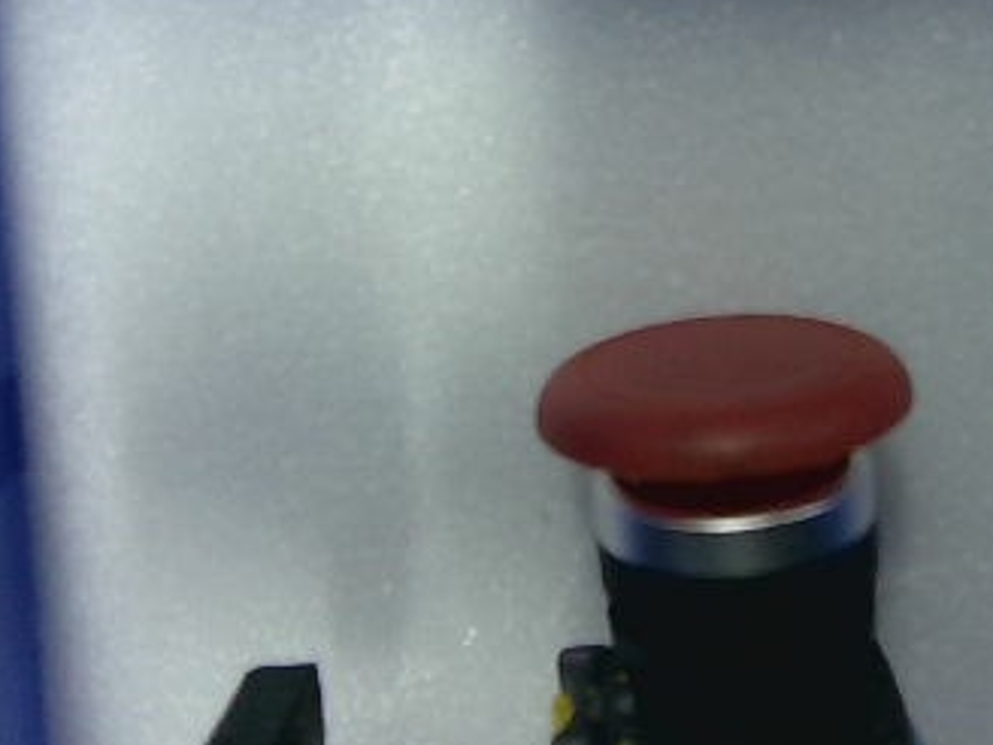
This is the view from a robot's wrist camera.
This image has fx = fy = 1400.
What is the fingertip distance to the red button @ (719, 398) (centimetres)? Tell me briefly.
The gap from the gripper tips to the red button @ (719, 398) is around 4 centimetres.

